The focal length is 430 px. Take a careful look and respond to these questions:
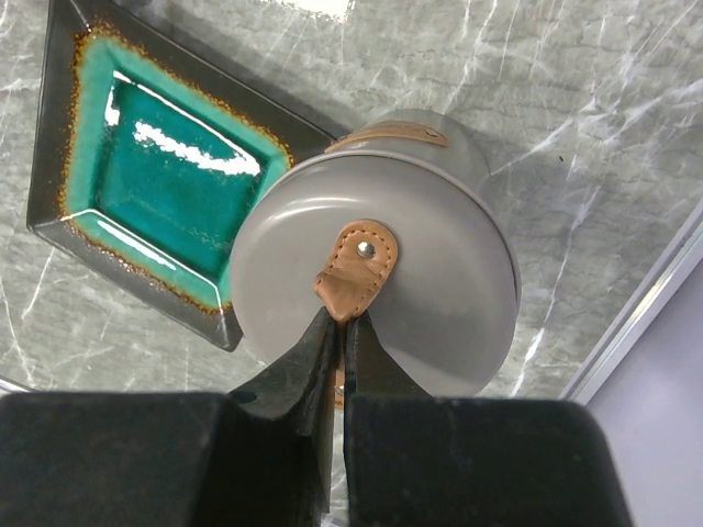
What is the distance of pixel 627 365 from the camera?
0.32 meters

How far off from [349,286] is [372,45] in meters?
0.20

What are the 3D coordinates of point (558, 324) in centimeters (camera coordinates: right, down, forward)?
(14.6, 4.6, 31.6)

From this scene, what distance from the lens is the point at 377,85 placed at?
27.5 centimetres

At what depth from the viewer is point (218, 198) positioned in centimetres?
32.1

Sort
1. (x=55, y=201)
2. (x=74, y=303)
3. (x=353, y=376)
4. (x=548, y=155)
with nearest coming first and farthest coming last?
(x=353, y=376), (x=548, y=155), (x=55, y=201), (x=74, y=303)

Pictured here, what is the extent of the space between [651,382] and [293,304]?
0.28m

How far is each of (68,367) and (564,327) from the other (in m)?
0.49

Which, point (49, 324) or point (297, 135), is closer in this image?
point (297, 135)

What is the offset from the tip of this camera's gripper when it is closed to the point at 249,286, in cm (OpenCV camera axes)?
(-3.4, -1.0, 0.5)

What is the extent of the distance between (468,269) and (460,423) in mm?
102

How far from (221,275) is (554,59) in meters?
0.28

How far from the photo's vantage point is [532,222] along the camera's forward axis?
0.29 m

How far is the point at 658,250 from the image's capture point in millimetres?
279

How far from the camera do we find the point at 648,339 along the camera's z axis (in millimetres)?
310

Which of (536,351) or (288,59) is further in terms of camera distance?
(536,351)

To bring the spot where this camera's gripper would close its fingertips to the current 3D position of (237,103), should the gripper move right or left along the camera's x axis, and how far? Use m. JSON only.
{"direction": "left", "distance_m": 0.074}

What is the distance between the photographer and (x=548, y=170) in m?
0.27

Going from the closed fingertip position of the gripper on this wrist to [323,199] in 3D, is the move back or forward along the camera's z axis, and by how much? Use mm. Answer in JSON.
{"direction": "back", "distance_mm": 18}

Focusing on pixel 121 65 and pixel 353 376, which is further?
pixel 121 65

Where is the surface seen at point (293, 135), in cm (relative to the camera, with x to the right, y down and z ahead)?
(-4.2, -8.1, 27.7)

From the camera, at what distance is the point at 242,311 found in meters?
0.16

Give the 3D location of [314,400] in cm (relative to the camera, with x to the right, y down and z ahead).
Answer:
(-0.7, 2.3, 7.2)

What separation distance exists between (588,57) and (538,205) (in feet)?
0.29

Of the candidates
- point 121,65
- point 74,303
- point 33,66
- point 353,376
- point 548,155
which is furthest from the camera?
point 74,303

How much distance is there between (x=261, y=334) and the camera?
6.47 inches

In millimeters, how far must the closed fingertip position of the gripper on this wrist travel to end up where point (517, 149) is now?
185
